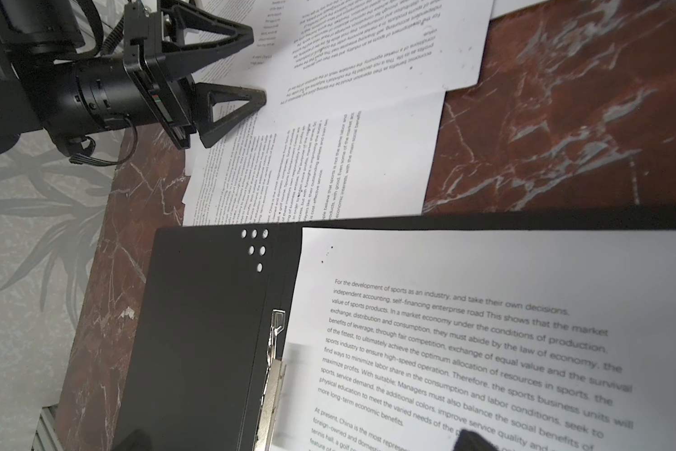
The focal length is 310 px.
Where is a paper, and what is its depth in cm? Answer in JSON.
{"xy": [348, 166], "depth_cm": 23.3}
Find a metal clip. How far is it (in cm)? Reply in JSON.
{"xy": [276, 370], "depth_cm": 23.5}
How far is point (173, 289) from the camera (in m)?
0.37
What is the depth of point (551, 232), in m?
0.15
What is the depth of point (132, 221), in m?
0.50
